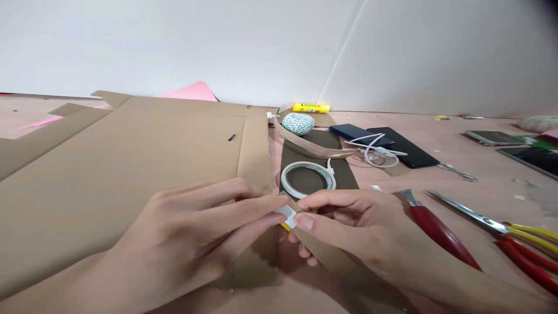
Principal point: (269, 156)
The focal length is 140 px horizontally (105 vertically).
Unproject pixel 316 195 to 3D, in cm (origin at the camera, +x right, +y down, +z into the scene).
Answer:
(4.6, 5.1, 13.5)

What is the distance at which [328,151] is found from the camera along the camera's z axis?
0.879 feet

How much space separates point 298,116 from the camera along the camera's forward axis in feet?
1.06

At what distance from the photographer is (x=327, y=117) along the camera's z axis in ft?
1.43

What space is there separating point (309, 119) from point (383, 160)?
0.20m

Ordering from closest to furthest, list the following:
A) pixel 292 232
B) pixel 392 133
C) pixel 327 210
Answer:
pixel 292 232 → pixel 327 210 → pixel 392 133

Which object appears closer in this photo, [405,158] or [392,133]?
[405,158]

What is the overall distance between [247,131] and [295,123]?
0.11 metres

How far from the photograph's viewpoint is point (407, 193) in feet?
0.78

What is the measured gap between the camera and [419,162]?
1.013 ft

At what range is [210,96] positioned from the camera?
1.332 feet

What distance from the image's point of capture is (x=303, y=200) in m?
0.14

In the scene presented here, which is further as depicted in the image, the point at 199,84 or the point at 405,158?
the point at 199,84

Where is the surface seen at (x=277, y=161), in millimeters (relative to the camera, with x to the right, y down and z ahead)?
(15, 13, 279)

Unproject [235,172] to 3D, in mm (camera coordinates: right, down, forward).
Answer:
(-59, 38, 239)

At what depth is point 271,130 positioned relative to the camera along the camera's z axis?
359mm

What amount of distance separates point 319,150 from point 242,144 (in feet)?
0.52

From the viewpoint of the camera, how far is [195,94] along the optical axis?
395 millimetres

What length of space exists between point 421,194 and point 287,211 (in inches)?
11.12

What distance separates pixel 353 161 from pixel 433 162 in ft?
0.63

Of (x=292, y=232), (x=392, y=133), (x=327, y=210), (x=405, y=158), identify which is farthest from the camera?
(x=392, y=133)

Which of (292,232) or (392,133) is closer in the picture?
(292,232)

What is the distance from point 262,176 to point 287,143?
13.4cm
